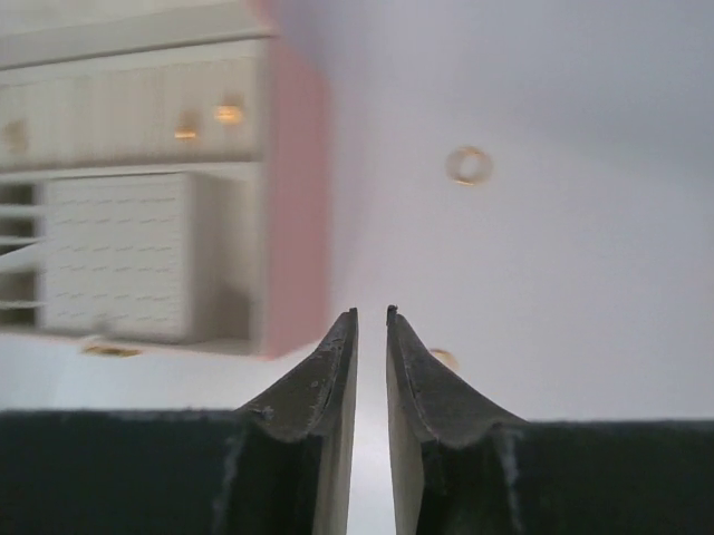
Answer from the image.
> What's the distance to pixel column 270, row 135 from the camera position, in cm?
24.9 centimetres
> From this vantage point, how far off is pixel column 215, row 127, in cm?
27.1 centimetres
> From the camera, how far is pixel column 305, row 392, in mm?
86 millimetres
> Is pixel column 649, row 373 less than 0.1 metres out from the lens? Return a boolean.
False
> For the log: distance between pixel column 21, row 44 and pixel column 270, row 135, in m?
0.182 metres
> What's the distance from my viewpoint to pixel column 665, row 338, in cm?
26.0 centimetres
